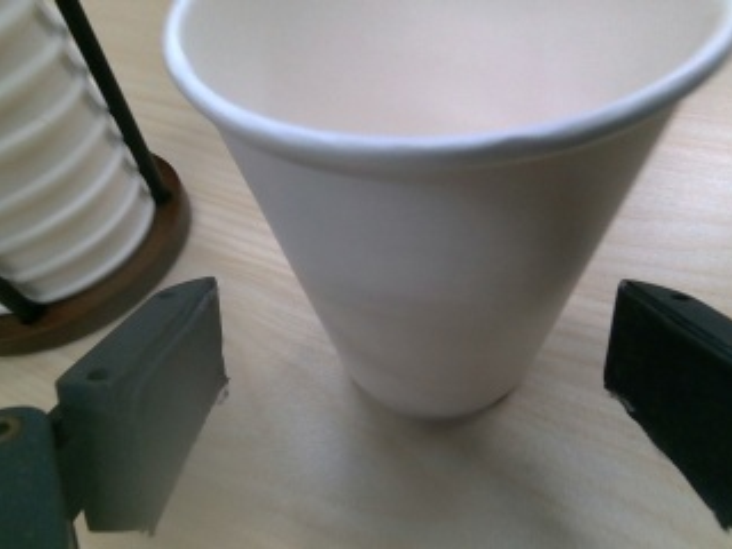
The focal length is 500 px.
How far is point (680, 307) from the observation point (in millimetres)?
82

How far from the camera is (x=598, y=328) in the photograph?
158 mm

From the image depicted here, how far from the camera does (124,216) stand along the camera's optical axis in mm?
178

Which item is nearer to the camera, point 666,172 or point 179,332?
point 179,332

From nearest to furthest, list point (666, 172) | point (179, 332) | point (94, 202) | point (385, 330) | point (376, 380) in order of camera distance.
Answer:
point (179, 332), point (385, 330), point (376, 380), point (94, 202), point (666, 172)

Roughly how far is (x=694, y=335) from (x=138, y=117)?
10.78 inches

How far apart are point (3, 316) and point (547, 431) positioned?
181mm

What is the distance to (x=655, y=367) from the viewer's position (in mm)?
84

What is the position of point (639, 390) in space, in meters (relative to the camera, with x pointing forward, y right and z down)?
(0.089, 0.050, 0.021)

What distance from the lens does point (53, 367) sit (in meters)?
0.170

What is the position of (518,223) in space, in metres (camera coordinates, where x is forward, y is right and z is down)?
(0.069, 0.021, -0.007)

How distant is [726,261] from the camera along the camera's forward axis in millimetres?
168

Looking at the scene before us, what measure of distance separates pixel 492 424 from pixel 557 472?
20mm

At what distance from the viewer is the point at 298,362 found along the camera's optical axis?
0.530 feet

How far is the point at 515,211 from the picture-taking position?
67 millimetres

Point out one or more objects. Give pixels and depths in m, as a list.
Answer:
- cup (447,216): 0.066 m

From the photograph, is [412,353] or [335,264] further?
[412,353]

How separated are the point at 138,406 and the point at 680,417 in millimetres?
82
